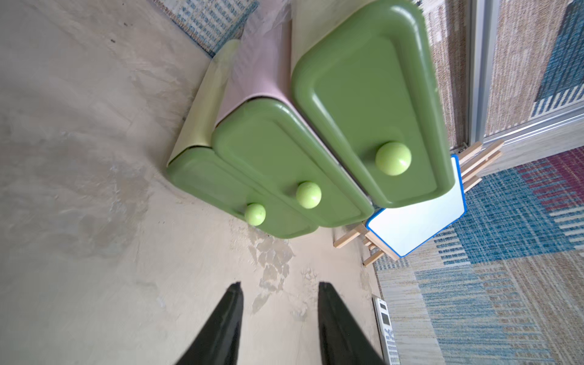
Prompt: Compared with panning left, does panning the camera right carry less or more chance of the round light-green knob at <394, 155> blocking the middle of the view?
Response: more

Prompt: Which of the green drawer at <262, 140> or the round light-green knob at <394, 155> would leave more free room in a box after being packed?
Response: the round light-green knob

